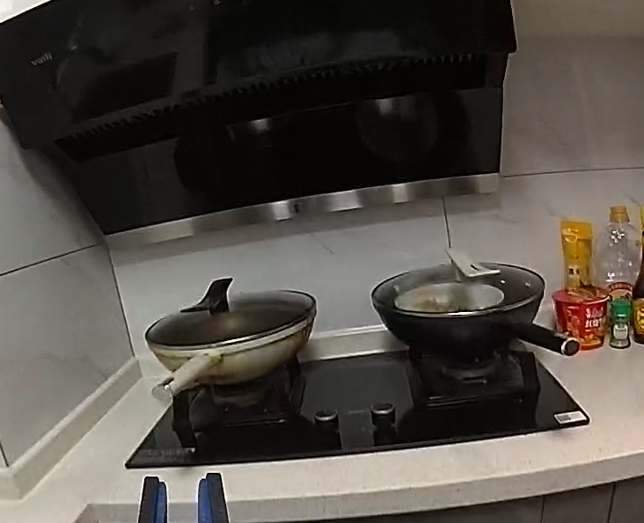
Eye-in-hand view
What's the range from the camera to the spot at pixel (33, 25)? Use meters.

0.775 m

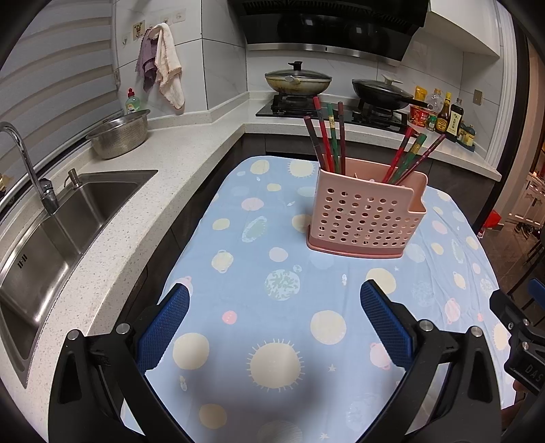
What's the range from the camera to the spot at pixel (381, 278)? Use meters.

0.299 m

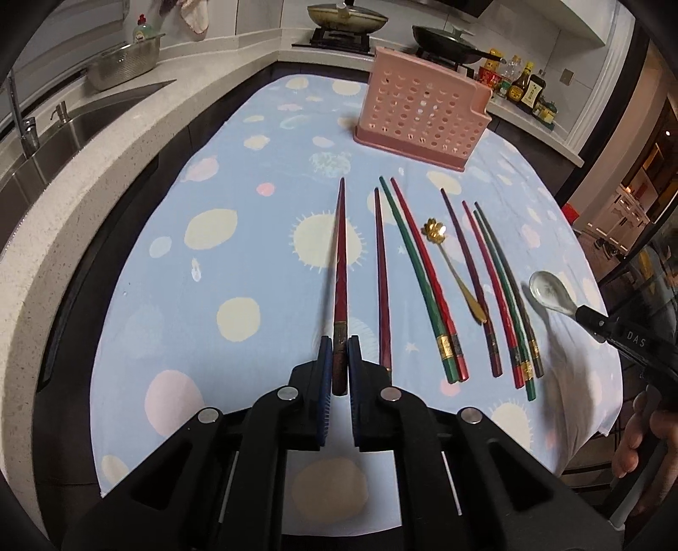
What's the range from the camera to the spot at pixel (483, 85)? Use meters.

0.276 m

